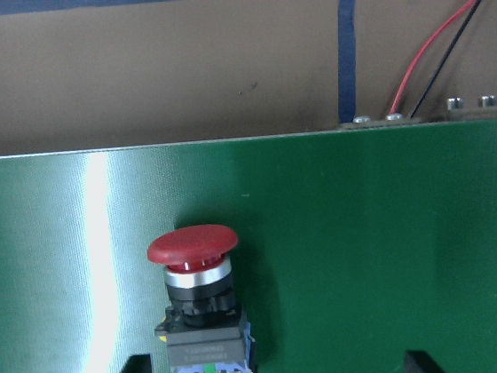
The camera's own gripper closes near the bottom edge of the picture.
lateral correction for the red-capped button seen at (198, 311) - left
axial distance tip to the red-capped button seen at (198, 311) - 0.6 in
